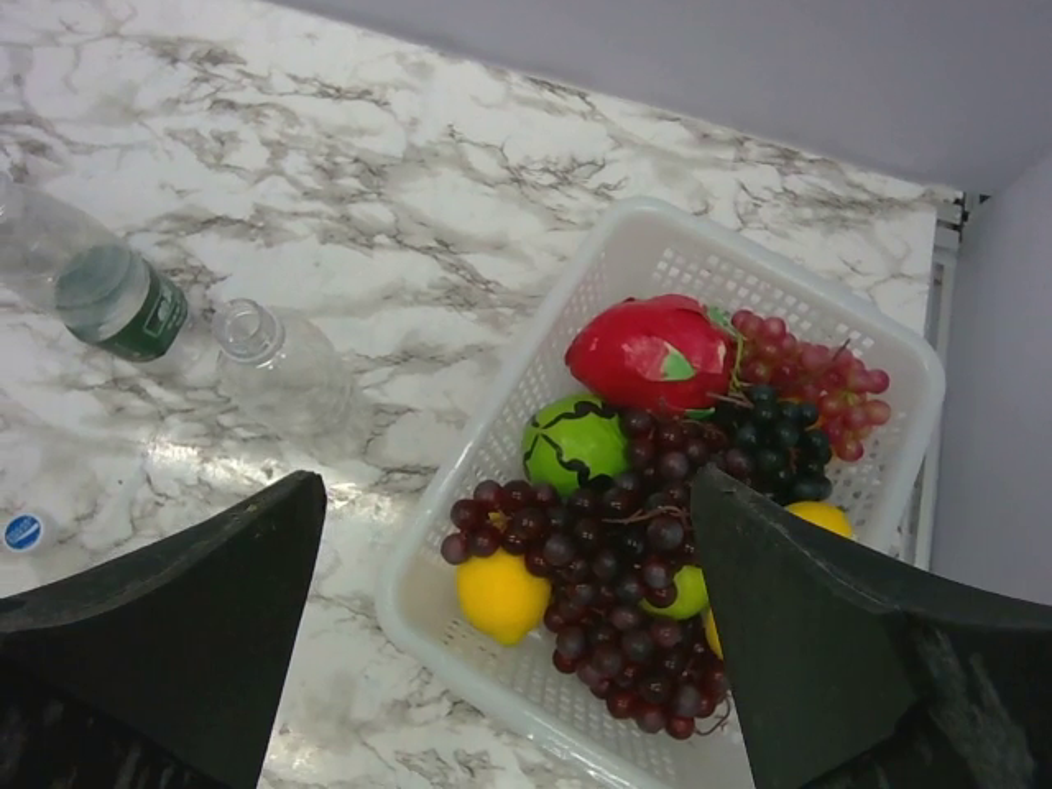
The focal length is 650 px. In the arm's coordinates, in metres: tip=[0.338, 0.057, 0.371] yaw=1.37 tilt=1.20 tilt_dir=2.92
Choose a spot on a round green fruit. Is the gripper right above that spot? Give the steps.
Round green fruit: pixel (576, 442)
Where the gripper would land: (497, 569)
Gap right in the picture ≈ 0.051 m
Gap up in the picture ≈ 0.079 m
Picture right, in the arm's axes = (cos(yaw), sin(yaw)) = (cos(1.37), sin(1.37)) = (0.199, 0.980)
Picture up, in the arm's axes = (-sin(yaw), cos(yaw)) = (-0.980, 0.199)
Move = gap right × picture right + gap up × picture up = 0.051 × (0.199, 0.980) + 0.079 × (-0.980, 0.199) = (-0.067, 0.066) m
Goal = tip + move = (0.338, 0.057) + (-0.067, 0.066) = (0.271, 0.123) m
Distance to move = √((-0.067)² + 0.066²) = 0.094 m
Lined up (within 0.02 m)? 0.094 ≥ 0.02, so no
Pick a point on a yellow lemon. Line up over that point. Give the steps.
Yellow lemon: pixel (502, 599)
Where the gripper would land: (497, 569)
Gap right in the picture ≈ 0.004 m
Gap up in the picture ≈ -0.019 m
Picture right, in the arm's axes = (cos(yaw), sin(yaw)) = (cos(1.37), sin(1.37)) = (0.199, 0.980)
Picture up, in the arm's axes = (-sin(yaw), cos(yaw)) = (-0.980, 0.199)
Move = gap right × picture right + gap up × picture up = 0.004 × (0.199, 0.980) + (-0.019) × (-0.980, 0.199) = (0.019, 0.000) m
Goal = tip + move = (0.338, 0.057) + (0.019, 0.000) = (0.357, 0.057) m
Distance to move = √(0.019² + 0.000²) = 0.019 m
Lined up before moving (within 0.02 m)? 0.019 < 0.02, so yes
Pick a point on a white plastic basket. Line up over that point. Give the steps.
White plastic basket: pixel (648, 250)
Where the gripper would land: (497, 569)
Gap right in the picture ≈ 0.113 m
Gap up in the picture ≈ 0.231 m
Picture right, in the arm's axes = (cos(yaw), sin(yaw)) = (cos(1.37), sin(1.37)) = (0.199, 0.980)
Picture up, in the arm's axes = (-sin(yaw), cos(yaw)) = (-0.980, 0.199)
Move = gap right × picture right + gap up × picture up = 0.113 × (0.199, 0.980) + 0.231 × (-0.980, 0.199) = (-0.204, 0.157) m
Goal = tip + move = (0.338, 0.057) + (-0.204, 0.157) = (0.134, 0.214) m
Distance to move = √((-0.204)² + 0.157²) = 0.257 m
Lined up before moving (within 0.02 m)? 0.257 ≥ 0.02, so no
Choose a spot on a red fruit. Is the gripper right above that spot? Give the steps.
Red fruit: pixel (651, 354)
Where the gripper would land: (497, 569)
Gap right in the picture ≈ 0.103 m
Gap up in the picture ≈ 0.138 m
Picture right, in the arm's axes = (cos(yaw), sin(yaw)) = (cos(1.37), sin(1.37)) = (0.199, 0.980)
Picture up, in the arm's axes = (-sin(yaw), cos(yaw)) = (-0.980, 0.199)
Move = gap right × picture right + gap up × picture up = 0.103 × (0.199, 0.980) + 0.138 × (-0.980, 0.199) = (-0.115, 0.128) m
Goal = tip + move = (0.338, 0.057) + (-0.115, 0.128) = (0.223, 0.185) m
Distance to move = √((-0.115)² + 0.128²) = 0.172 m
Lined up (within 0.02 m)? 0.172 ≥ 0.02, so no
